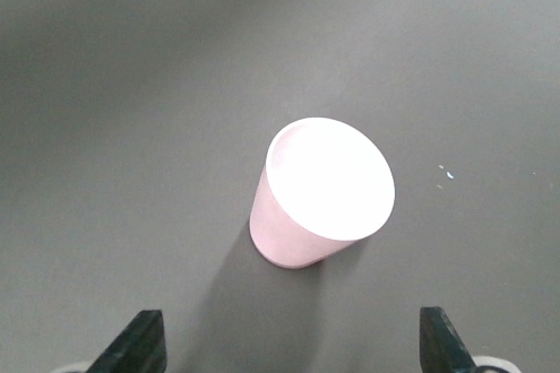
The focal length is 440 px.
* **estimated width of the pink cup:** 8.9 cm
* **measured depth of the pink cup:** 24.8 cm
